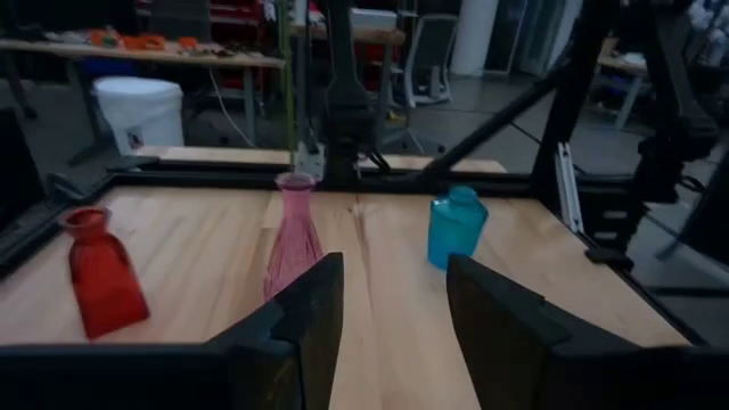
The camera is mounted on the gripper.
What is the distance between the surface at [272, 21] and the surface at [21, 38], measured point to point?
About 164.5 cm.
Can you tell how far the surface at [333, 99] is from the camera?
About 57.3 cm.
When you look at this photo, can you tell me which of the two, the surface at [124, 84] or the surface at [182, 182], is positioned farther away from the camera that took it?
The surface at [124, 84].
